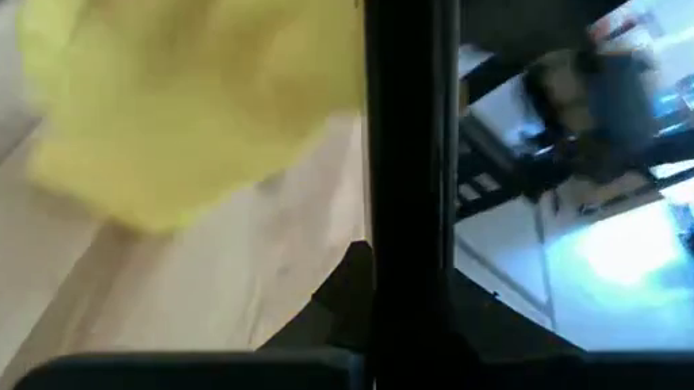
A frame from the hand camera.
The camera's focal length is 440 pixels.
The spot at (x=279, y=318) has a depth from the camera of 36.5cm.
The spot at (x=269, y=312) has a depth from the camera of 36.2cm.
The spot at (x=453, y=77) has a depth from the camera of 6.3cm.
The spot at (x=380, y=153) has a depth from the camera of 6.4cm.
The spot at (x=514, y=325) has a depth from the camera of 6.6cm.
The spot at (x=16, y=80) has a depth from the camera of 30.4cm.
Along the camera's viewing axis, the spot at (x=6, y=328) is 24.5cm out.
